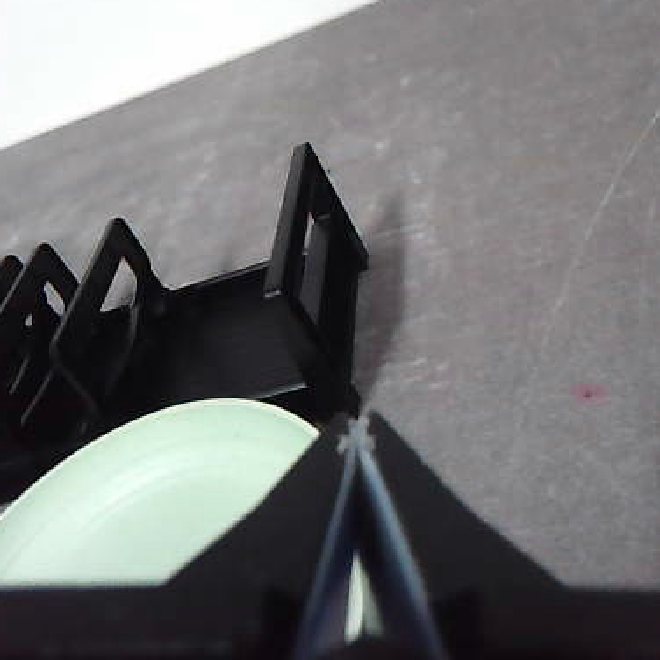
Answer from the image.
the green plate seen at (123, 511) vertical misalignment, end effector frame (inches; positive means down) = 6
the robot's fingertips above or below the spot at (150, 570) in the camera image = above
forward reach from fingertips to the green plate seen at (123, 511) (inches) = 7
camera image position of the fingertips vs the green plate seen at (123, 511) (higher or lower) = higher
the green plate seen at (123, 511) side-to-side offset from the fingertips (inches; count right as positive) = -4
